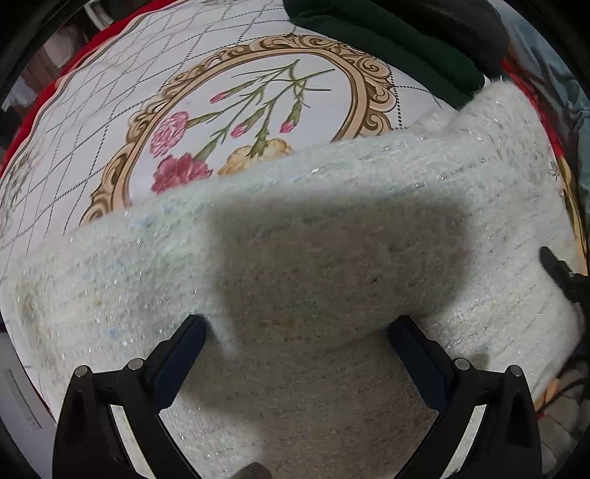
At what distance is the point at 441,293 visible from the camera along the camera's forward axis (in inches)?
4.03

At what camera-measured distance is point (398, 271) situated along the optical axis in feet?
0.337

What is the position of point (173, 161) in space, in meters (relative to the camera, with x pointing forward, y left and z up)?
(0.133, 0.086, 0.062)

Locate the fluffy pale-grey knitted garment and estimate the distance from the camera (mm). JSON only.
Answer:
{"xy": [313, 258], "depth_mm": 104}

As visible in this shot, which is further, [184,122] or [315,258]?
[184,122]

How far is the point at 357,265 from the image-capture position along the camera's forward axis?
0.103 metres

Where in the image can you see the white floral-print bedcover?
(111, 122)

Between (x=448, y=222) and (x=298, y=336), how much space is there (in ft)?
0.330

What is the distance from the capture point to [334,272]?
0.338 feet

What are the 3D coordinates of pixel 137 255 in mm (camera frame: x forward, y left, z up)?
(107, 91, -4)

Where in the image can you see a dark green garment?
(387,44)

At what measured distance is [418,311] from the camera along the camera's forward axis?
0.103 m

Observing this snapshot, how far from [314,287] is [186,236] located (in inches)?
2.78

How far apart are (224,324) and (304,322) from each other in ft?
0.132

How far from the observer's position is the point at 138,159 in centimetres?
13.3

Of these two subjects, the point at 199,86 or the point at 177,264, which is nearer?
the point at 177,264

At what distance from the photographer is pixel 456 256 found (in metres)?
0.102

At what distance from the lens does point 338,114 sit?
13.8 cm

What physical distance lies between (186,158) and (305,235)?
102 millimetres
